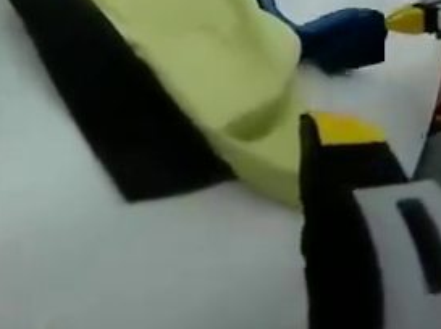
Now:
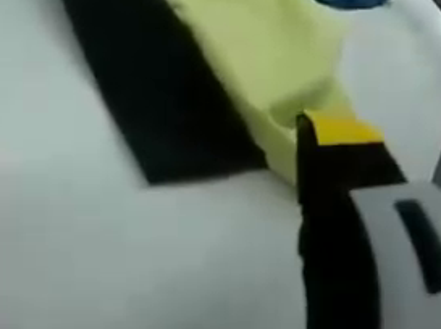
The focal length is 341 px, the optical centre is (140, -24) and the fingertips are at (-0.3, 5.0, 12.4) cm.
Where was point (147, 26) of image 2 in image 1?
[114, 65]
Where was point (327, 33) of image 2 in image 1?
[285, 50]
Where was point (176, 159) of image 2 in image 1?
[150, 179]
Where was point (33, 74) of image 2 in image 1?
[14, 115]
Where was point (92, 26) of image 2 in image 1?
[65, 69]
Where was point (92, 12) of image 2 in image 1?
[64, 56]
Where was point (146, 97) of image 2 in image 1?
[117, 127]
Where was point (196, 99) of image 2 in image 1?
[162, 125]
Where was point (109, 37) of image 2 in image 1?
[78, 78]
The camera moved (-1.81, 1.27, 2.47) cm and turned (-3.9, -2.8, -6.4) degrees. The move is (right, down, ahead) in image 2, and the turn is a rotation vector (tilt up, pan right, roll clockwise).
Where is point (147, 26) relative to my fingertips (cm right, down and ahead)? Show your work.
Same point in image 1: (114, 65)
Lens distortion: too large to triangulate
Depth by eye ≈ 20.2 cm
Right of the camera = (x - centre x) × depth / focal length = (147 - 140) × 20.2 / 341 = 0.4 cm
Down from the camera = (y - centre y) × depth / focal length = (26 - (-24)) × 20.2 / 341 = 3.0 cm
From the fingertips = (right, down, depth) - fingertips = (0.4, 3.0, 20.2) - (-0.3, 5.0, 12.4) = (0.7, -2.0, 7.8) cm
Between the fingers? no
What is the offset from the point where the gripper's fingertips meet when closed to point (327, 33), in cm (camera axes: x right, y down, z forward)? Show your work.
Same point in image 1: (285, 50)
Lens distortion: too large to triangulate
Depth by eye ≈ 24.0 cm
Right of the camera ≈ 14.9 cm
Down from the camera ≈ 4.5 cm
From the fingertips = (right, down, depth) - fingertips = (14.9, 4.5, 24.0) - (-0.3, 5.0, 12.4) = (15.2, -0.5, 11.6) cm
Between the fingers? no
